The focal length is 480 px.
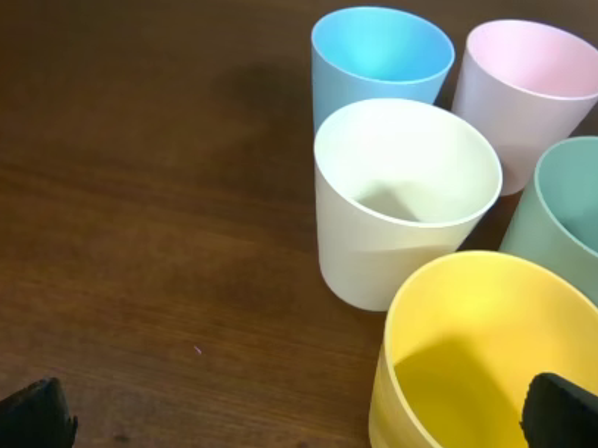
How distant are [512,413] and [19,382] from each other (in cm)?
21.3

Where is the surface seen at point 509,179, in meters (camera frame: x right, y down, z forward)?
(0.125, -0.026, 0.283)

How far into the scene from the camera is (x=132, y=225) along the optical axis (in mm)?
274

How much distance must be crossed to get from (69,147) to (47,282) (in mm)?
107

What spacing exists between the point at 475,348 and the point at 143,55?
0.336 metres

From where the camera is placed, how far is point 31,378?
0.701ft

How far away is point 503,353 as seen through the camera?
0.187 m

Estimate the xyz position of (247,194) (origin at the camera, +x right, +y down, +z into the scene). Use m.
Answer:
(-0.031, -0.018, 0.294)

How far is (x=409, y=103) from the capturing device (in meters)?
0.217

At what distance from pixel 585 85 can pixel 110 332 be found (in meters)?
0.281

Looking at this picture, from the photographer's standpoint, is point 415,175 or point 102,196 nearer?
point 415,175

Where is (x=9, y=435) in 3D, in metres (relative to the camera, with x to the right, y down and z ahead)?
(-0.046, 0.034, 0.076)

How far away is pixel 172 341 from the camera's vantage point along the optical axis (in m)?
0.229

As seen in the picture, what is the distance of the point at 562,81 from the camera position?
0.278 meters

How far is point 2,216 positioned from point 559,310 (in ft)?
0.932

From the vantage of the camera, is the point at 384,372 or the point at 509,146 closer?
the point at 384,372

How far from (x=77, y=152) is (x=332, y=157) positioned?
186mm

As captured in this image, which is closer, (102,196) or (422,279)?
(422,279)

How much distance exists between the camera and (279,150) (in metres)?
0.322

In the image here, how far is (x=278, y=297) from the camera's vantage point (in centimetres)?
24.8

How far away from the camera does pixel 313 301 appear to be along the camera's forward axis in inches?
9.72

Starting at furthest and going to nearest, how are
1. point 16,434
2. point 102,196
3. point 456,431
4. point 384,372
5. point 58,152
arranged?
point 58,152
point 102,196
point 456,431
point 384,372
point 16,434

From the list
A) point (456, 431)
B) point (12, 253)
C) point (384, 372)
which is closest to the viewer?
point (384, 372)
